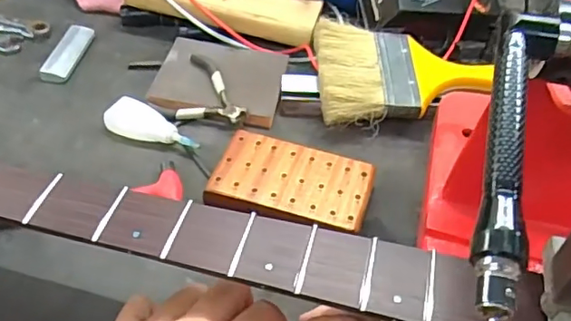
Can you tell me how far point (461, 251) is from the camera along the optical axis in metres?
0.374

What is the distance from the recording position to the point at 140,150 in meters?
0.480

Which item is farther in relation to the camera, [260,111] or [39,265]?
[260,111]

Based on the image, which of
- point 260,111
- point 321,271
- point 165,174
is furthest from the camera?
point 260,111

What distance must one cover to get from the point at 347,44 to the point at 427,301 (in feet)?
0.953

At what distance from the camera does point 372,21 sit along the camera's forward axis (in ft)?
1.847

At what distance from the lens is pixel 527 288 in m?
0.298

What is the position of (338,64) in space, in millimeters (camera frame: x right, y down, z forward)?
(48, -86, 499)

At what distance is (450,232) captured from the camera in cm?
38.3

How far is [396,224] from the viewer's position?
0.448 meters

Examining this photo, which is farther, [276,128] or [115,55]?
[115,55]

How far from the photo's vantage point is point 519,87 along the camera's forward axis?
0.174m

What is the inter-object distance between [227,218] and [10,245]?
18.5 centimetres

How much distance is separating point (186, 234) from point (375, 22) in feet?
1.088

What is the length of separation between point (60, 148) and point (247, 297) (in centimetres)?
23.7

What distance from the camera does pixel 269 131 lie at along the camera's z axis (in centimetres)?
50.5

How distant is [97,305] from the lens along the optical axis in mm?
372

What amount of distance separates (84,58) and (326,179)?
0.952 feet

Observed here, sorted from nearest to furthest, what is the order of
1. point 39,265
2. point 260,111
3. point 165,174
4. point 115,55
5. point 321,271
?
1. point 321,271
2. point 39,265
3. point 165,174
4. point 260,111
5. point 115,55

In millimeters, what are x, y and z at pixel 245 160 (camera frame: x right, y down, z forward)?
(-32, 0, 443)

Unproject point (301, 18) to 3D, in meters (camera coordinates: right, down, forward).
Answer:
(0.016, -0.146, 0.570)

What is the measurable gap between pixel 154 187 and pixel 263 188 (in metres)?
0.086
